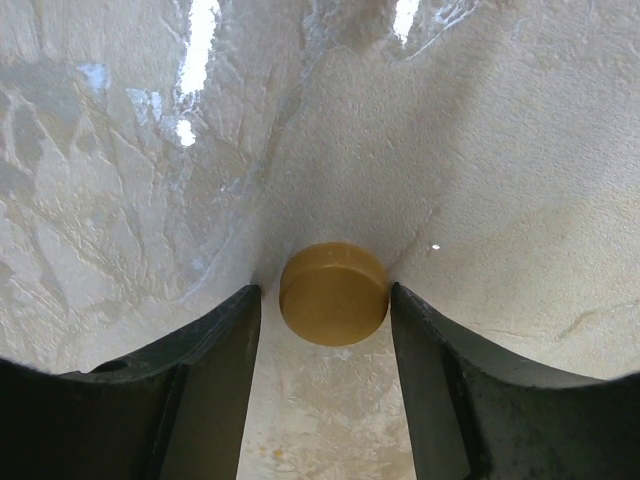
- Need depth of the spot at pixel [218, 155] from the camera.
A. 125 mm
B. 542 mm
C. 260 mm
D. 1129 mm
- A
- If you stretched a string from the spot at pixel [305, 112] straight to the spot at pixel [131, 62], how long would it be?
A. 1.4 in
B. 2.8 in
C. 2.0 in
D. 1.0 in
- C
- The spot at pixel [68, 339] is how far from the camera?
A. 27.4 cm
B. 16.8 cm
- B
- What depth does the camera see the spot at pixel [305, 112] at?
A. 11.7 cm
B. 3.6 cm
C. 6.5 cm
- A
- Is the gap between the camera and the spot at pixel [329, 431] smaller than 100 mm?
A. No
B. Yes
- A
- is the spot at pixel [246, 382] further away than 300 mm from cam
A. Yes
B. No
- B
